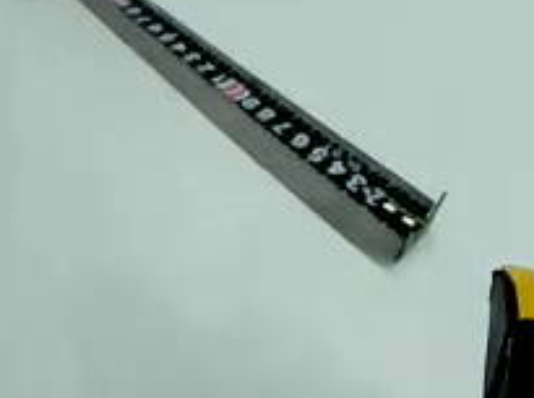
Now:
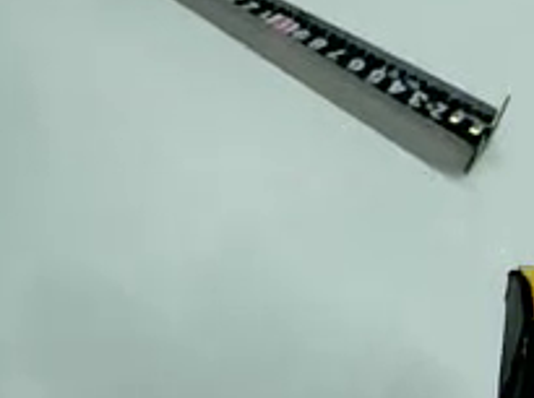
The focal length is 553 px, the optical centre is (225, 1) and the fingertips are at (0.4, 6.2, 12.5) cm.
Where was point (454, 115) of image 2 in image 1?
[389, 204]
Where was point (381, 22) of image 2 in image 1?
[337, 92]
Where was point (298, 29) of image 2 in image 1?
[248, 97]
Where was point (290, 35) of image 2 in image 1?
[239, 103]
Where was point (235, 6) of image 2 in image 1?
[191, 67]
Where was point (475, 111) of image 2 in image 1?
[412, 201]
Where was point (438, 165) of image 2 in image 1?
[370, 251]
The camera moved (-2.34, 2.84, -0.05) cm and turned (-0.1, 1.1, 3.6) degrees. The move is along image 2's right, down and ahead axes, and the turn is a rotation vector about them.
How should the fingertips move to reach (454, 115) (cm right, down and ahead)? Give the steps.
Match in image 1: (389, 204)
Lens distortion: too large to triangulate
Depth by eye ≈ 19.1 cm
Right of the camera ≈ 8.5 cm
Down from the camera ≈ 4.3 cm
Offset = (right, down, depth) − fingertips = (8.5, 4.3, 19.1) − (0.4, 6.2, 12.5) = (8.1, -1.9, 6.6) cm
Between the fingers? no
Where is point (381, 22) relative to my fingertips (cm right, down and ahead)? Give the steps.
Match in image 1: (337, 92)
Lens distortion: small
Without the rotation = (337, 92) rotated by (0.1, -1.1, -3.6) degrees = (331, 84)
Disparity in y = 84 − 22 = 62 px
Pixels from centre = 84 − 1 = 83 px
Depth = (focal length × move down − pixels from centre × move ahead) / disparity = (553 × 2.84 − 83 × (-0.05)) / 62 = (1570.52 − (-4.15)) / 62 = 1574.67 / 62 = 25.4 cm
Right of the camera ≈ 7.3 cm
Down from the camera ≈ 1.0 cm
Offset = (right, down, depth) − fingertips = (7.3, 1.0, 25.4) − (0.4, 6.2, 12.5) = (6.9, -5.2, 12.9) cm
Between the fingers? no
